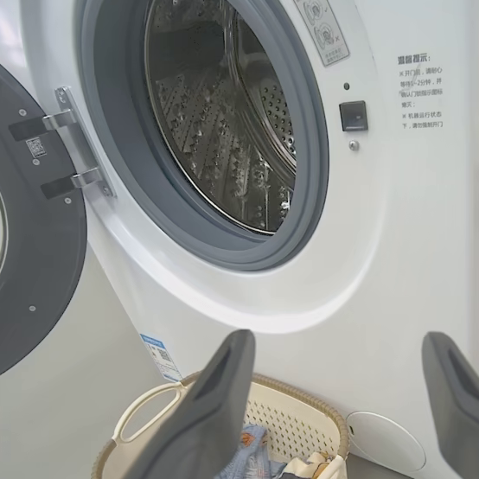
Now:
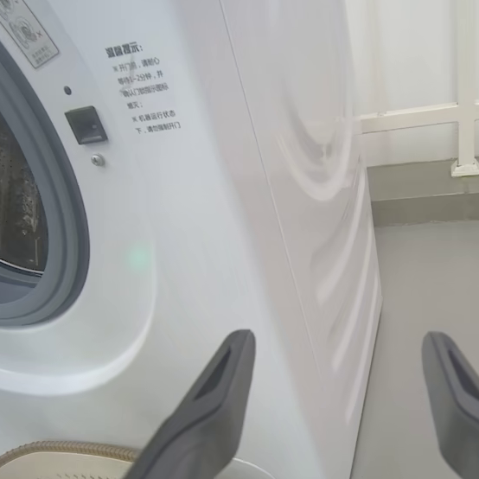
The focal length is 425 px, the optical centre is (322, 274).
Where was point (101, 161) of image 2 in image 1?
[357, 146]
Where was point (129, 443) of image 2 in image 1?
[300, 384]
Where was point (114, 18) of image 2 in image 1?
[412, 32]
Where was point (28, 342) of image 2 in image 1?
[242, 284]
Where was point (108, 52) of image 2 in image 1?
[399, 59]
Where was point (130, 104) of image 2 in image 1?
[405, 103]
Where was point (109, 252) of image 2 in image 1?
[336, 221]
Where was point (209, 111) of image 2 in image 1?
[472, 116]
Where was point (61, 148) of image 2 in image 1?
[325, 132]
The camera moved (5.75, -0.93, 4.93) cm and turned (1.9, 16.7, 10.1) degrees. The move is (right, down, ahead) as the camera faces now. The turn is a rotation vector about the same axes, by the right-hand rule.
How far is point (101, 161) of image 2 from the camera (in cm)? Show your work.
Same point in image 1: (357, 146)
Lens distortion: small
Without the rotation = (357, 146) rotated by (-1.9, -16.7, -10.1) degrees = (210, 165)
Parallax in x = 210 - 101 = 109 px
Pixels from centre = 210 - 322 = -112 px
Depth = (focal length * move right - pixels from centre * move ahead) / parallax = (425 * 5.75 - (-112) * 4.93) / 109 = (2443.75 - (-552.16)) / 109 = 2995.91 / 109 = 27.5 cm
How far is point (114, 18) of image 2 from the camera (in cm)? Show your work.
Same point in image 1: (412, 32)
Lens distortion: too large to triangulate
Depth ~ 20.6 cm
